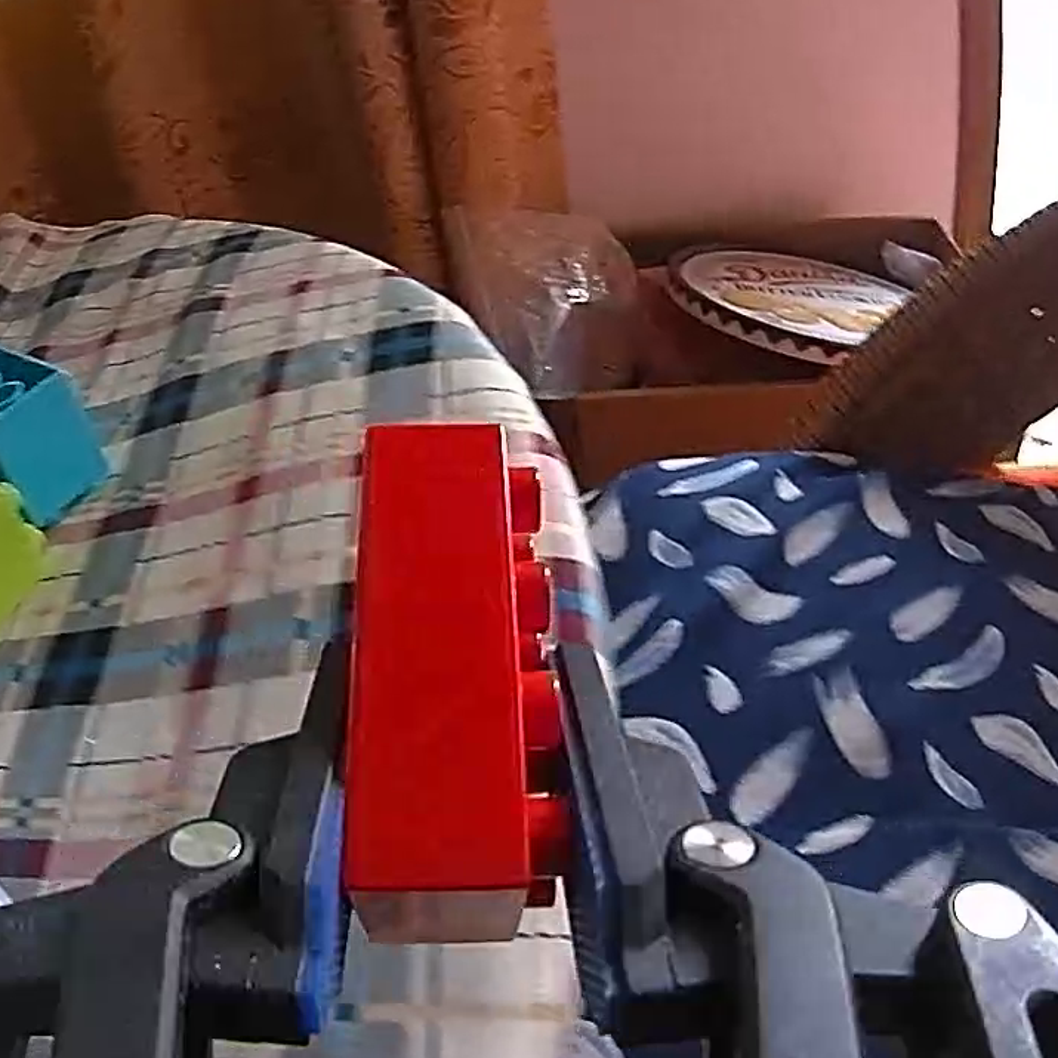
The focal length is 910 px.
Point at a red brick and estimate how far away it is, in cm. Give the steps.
Position in the image: (440, 675)
Opposite edges: (351, 681), (549, 681)
Size in the image = 549 - 351 = 198 px
Actual size ≈ 2.3 cm
Depth = focal length × actual size / size in the image = 910 × 2.3 / 198 = 10.6 cm
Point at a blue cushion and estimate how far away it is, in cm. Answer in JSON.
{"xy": [959, 675], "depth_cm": 22.4}
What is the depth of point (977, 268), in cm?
30.2
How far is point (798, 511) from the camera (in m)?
0.287
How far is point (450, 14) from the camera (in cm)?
57.2
